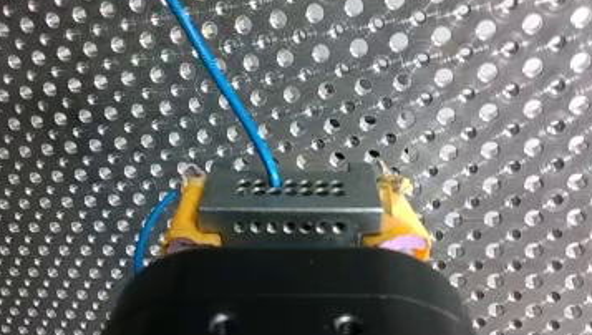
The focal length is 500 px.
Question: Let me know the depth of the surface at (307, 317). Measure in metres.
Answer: 0.076 m.

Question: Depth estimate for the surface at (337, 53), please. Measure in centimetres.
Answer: 28.3 cm.

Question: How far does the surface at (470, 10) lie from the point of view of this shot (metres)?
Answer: 0.257 m.

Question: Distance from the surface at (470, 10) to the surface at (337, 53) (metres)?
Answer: 0.072 m.

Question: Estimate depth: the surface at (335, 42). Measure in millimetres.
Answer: 281 mm.

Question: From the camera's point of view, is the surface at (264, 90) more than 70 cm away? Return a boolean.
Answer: False

